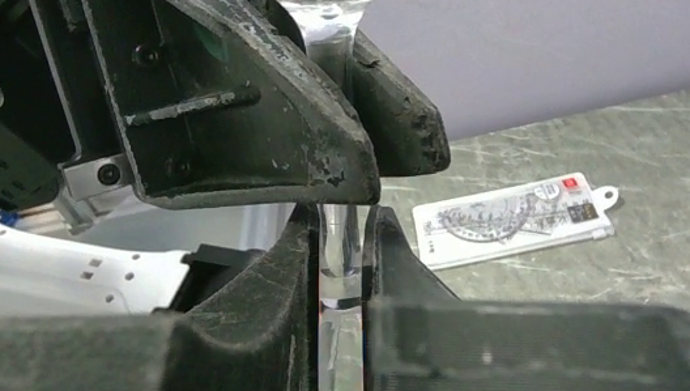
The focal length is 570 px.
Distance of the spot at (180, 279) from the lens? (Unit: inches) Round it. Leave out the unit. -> 15
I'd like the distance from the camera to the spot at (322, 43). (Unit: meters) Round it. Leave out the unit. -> 0.11
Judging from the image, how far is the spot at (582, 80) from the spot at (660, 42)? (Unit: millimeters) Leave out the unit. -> 91
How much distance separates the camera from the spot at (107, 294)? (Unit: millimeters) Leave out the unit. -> 386
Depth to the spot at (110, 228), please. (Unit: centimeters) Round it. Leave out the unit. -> 68
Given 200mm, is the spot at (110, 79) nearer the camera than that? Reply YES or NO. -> YES
